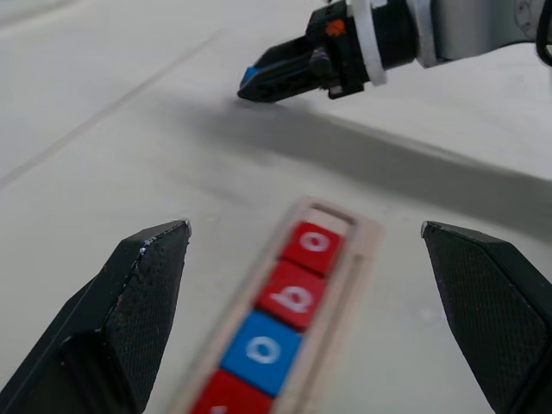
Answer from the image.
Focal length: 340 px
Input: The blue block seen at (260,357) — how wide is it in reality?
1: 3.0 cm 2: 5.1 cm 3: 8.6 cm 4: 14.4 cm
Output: 1
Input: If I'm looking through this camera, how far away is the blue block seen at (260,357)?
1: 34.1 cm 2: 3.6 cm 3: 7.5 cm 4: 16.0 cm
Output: 4
